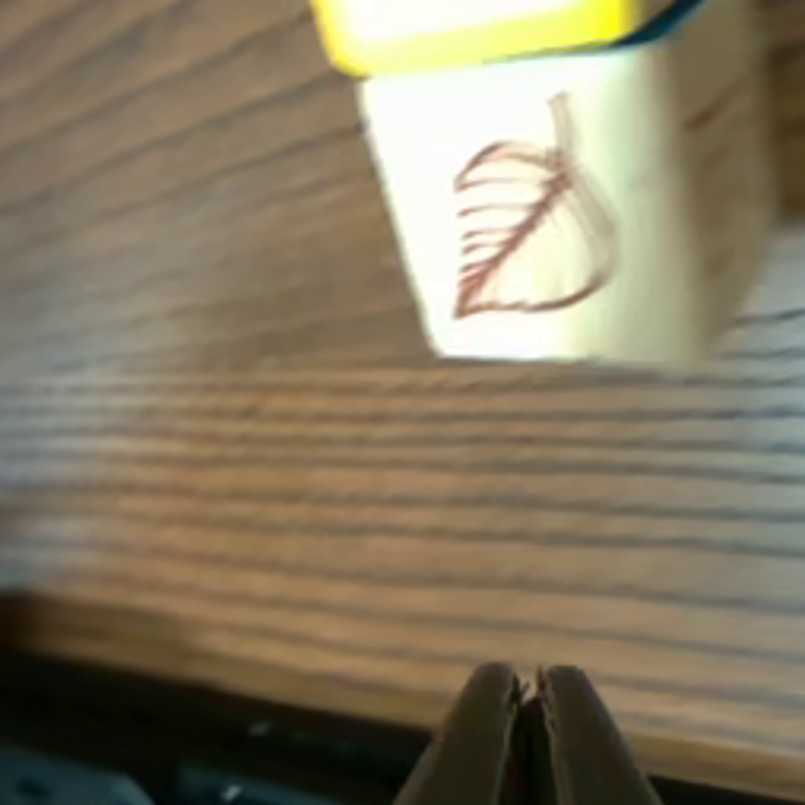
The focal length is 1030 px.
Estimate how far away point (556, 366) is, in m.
0.15
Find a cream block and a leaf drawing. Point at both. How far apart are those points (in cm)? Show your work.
Cream block: at (578, 160), depth ≈ 9.0 cm
Leaf drawing: at (537, 220), depth ≈ 9.5 cm
Offset in the image plane ≈ 0.6 cm
Depth offset = 9.5 - 9.0 = 0.5 cm
Distance = √(offset in the image plane² + depth offset²) = √(0.6² + 0.5²) = 0.8 cm
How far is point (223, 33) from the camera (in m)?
0.14
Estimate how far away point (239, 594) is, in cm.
21.3
